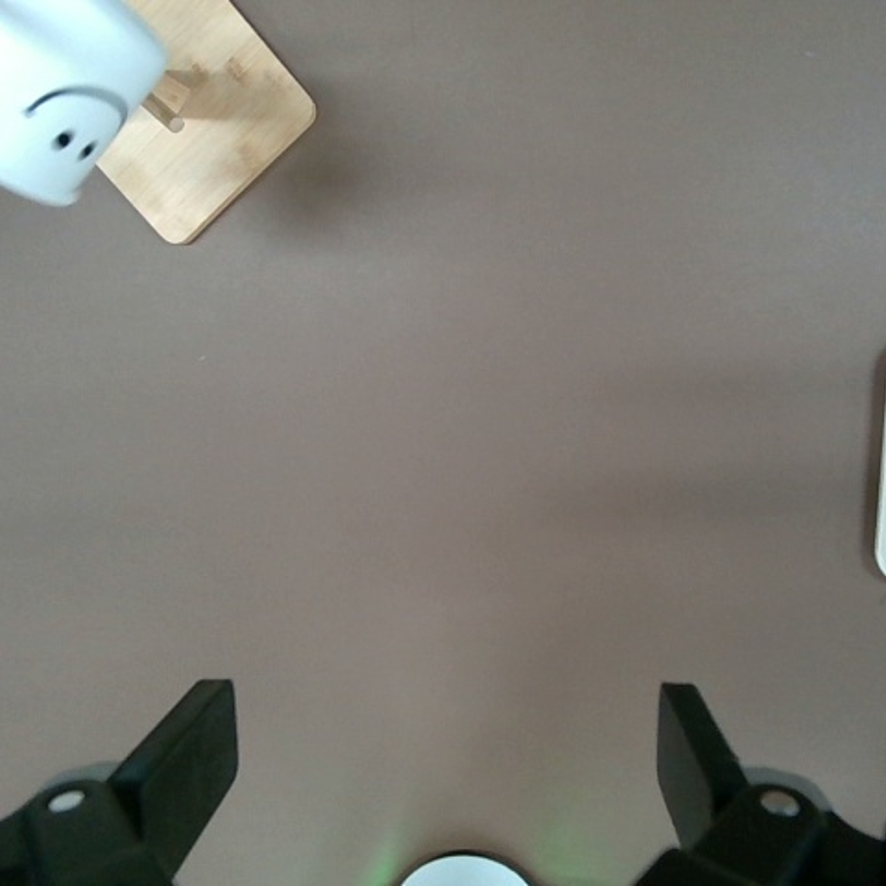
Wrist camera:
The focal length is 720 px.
To point straight at the cup at [26, 83], the robot's hand shifts in its camera picture up.
The horizontal offset in the image from the tool tip to the cup at [26, 83] is 178 mm left.
The approach depth from the fingertips to the cup at [26, 83] is about 139 mm.
